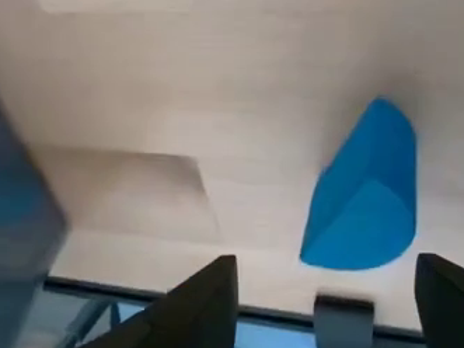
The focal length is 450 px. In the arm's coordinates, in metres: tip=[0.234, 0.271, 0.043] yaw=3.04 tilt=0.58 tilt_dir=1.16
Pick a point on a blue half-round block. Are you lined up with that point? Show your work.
Blue half-round block: pixel (360, 221)
Where the gripper would land: (328, 246)
Error right in the image ≈ 0.007 m
Error up in the image ≈ 0.011 m
Image right, in the arm's axes = (cos(yaw), sin(yaw)) = (cos(3.04), sin(3.04)) = (-0.995, 0.101)
Image up, in the arm's axes = (-sin(yaw), cos(yaw)) = (-0.101, -0.995)
Move = error right * image right + error up * image up = 0.007 * (-0.995, 0.101) + 0.011 * (-0.101, -0.995) = (-0.008, -0.010) m
New position = tip + move = (0.234, 0.271) + (-0.008, -0.010) = (0.226, 0.261) m
Length of the move = sqrt((-0.008)^2 + (-0.010)^2) = 0.013 m
Lined up (within 0.02 m)? 0.013 < 0.02, so yes
